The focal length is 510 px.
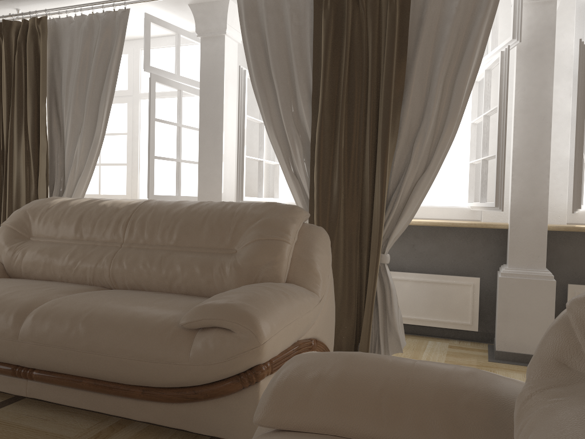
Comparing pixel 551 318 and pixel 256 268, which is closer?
pixel 256 268

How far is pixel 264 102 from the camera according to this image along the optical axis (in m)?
3.12

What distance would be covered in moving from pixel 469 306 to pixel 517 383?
2.41m

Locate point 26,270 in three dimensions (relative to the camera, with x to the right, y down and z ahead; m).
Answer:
(-1.41, 0.27, 2.69)

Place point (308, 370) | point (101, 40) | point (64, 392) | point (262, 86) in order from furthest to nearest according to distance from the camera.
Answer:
point (101, 40), point (262, 86), point (64, 392), point (308, 370)

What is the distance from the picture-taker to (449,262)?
3.45 metres

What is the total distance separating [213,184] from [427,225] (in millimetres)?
1527

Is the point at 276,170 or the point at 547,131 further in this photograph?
the point at 276,170

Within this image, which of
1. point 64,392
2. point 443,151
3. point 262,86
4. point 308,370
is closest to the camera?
point 308,370

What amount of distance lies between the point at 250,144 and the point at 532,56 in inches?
80.2

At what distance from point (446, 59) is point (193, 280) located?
176 cm

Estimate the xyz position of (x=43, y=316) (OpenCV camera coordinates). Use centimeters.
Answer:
(-98, 38, 200)

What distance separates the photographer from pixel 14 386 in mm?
2087

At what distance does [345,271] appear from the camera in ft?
9.53

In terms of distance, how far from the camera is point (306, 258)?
2.33 m

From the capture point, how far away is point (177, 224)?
8.19 ft

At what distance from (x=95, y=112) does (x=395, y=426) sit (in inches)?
132

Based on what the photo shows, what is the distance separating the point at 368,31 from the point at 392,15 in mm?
158

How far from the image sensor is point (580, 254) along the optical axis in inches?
125

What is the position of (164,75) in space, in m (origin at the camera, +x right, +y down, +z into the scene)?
(-0.95, -1.08, 3.78)

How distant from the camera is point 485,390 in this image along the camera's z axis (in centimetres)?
96

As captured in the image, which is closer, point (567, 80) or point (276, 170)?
point (567, 80)

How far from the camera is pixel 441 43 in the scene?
2.75 metres
